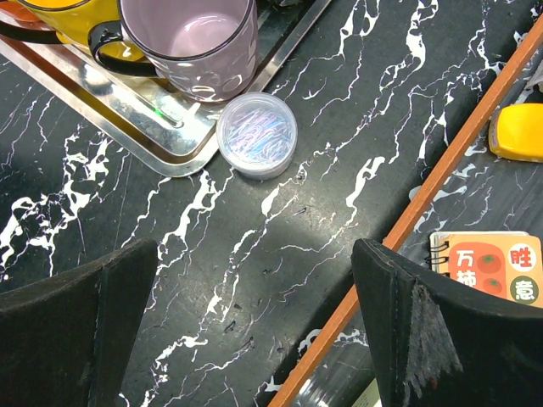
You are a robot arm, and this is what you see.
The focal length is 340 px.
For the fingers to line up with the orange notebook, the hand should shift 18.8 centimeters to the right.
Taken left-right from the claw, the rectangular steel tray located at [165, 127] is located 8.6 centimeters to the left.
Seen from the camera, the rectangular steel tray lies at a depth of 30.0 centimeters.
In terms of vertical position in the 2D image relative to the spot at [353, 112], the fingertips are further down.
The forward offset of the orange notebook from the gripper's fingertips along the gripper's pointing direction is 4.6 centimeters.
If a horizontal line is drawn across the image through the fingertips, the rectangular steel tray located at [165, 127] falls above it.
